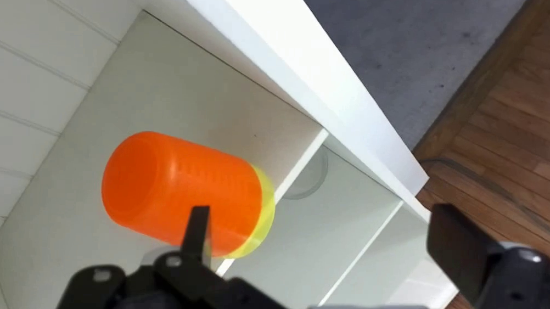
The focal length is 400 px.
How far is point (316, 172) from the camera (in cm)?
55.2
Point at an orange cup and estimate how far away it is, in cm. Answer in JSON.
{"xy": [168, 175], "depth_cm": 22.0}
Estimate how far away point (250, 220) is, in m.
0.273
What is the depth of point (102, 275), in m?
0.107
